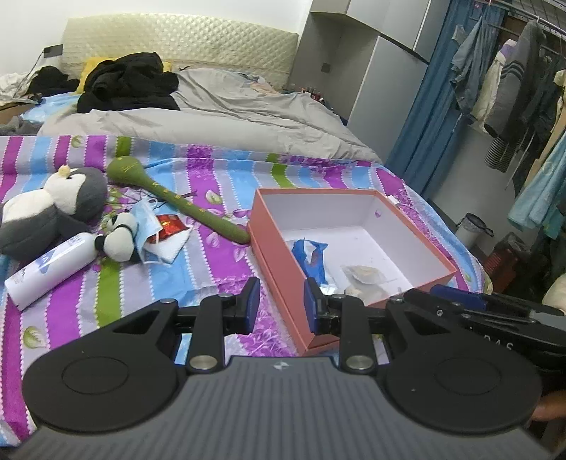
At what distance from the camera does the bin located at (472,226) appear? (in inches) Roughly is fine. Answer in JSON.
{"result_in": 69}
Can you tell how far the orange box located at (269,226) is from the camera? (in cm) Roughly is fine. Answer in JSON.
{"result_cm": 46}
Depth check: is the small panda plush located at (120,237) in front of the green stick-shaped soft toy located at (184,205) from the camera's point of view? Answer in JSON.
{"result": true}
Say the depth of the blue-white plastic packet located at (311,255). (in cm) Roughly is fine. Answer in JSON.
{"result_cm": 50}
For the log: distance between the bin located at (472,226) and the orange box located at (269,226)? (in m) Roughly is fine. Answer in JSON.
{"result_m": 2.04}
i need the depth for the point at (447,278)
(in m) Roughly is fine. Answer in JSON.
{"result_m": 0.44}
